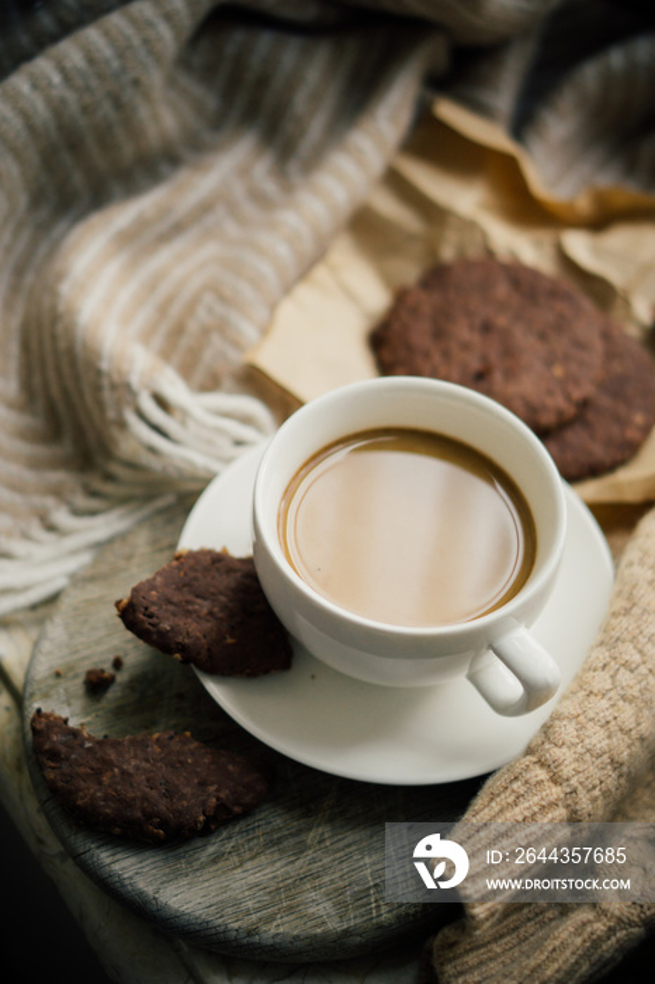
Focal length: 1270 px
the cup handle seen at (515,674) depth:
390 mm
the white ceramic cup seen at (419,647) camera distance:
390 mm
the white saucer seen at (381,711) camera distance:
427 mm
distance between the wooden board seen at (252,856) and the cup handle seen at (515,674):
109 mm
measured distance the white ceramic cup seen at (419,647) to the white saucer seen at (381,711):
46 mm
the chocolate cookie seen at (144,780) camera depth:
416 mm
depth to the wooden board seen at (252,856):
420 mm
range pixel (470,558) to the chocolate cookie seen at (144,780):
134 mm
